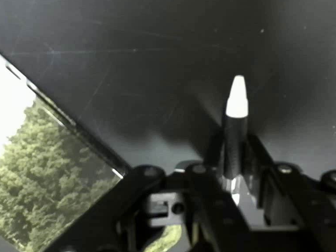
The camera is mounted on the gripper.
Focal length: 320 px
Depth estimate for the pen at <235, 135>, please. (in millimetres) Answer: It's 157 mm away.
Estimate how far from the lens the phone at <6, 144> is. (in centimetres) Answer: It's roughly 15.2 cm from the lens.
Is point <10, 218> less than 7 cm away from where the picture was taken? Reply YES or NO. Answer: NO
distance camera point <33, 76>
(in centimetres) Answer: Looks like 14.9 cm.
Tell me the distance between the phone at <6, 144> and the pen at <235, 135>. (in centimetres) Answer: Best guess: 10.9 cm.
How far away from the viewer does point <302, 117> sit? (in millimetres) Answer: I'd say 167 mm.
